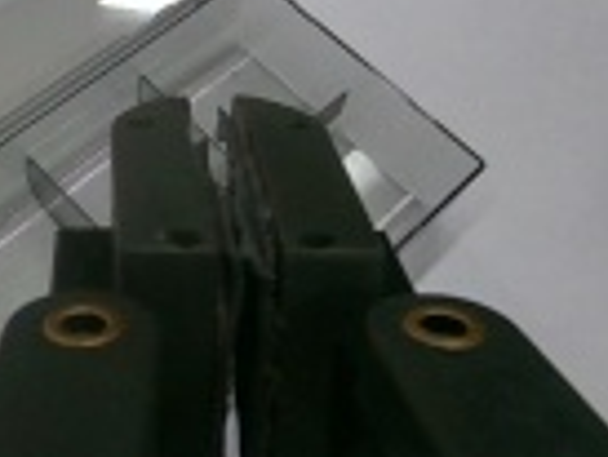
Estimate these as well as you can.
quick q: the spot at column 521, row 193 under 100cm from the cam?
Yes.
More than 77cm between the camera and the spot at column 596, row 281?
No.
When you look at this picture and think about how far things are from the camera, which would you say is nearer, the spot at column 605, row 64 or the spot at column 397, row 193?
That would be the spot at column 397, row 193.
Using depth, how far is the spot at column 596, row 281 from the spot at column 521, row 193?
That's roughly 4.7cm.
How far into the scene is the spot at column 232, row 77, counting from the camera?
The depth is 41.9cm.
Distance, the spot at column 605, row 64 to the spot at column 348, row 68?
Roughly 14.7cm.
